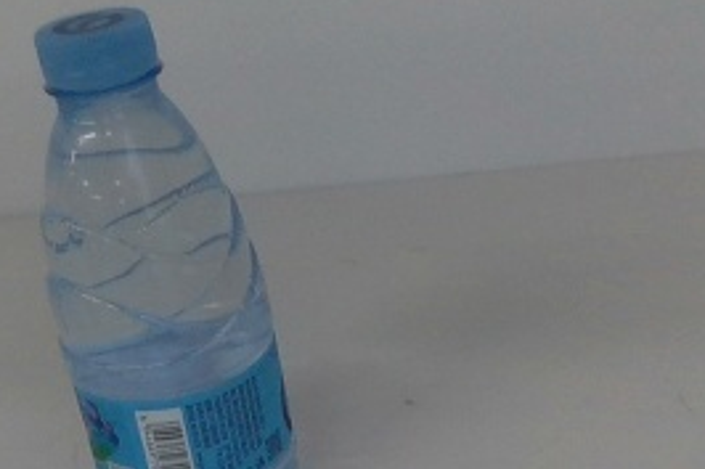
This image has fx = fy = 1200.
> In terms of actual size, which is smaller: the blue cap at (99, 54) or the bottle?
the blue cap
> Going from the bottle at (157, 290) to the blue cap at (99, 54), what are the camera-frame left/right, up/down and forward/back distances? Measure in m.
left by 0.012 m, up by 0.060 m, back by 0.024 m
